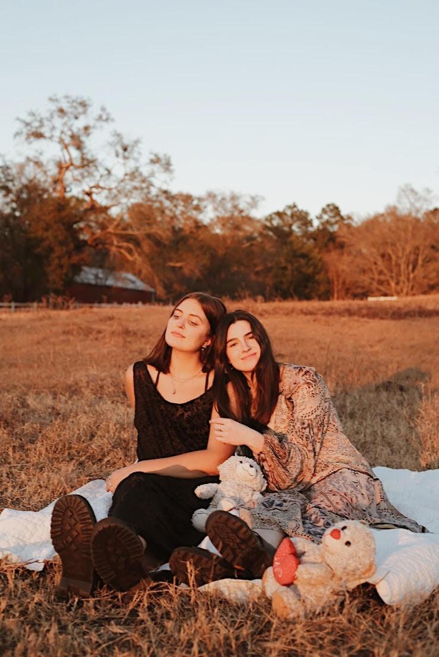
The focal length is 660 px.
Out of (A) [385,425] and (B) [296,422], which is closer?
(B) [296,422]

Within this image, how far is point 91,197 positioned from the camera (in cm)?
3516

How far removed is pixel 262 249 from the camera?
4788 cm

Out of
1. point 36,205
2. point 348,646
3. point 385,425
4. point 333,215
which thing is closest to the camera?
point 348,646

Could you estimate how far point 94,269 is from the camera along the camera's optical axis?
42.1 meters

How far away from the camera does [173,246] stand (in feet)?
133

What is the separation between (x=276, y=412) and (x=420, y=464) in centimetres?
231

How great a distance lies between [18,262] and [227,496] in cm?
3318

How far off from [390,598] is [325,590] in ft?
0.92

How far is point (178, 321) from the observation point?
3965 mm

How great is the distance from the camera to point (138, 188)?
35.4 metres

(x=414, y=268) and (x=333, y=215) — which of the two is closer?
(x=414, y=268)

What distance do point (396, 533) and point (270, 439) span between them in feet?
2.58

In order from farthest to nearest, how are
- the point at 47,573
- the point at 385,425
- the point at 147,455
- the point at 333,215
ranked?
the point at 333,215
the point at 385,425
the point at 147,455
the point at 47,573

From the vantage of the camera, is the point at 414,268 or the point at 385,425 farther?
the point at 414,268

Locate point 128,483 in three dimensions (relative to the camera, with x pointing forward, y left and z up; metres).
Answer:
(3.35, 0.46, -0.79)

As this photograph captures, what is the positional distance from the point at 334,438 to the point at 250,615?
4.55ft

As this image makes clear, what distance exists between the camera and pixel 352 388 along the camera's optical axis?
8.22 meters

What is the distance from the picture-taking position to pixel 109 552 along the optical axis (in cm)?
276

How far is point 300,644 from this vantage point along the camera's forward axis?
246cm

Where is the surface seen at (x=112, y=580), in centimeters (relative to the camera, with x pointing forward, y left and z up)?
(285, 46, -109)

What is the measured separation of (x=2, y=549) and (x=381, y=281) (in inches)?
1599

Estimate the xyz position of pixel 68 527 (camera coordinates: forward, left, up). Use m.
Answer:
(2.87, 0.66, -0.87)
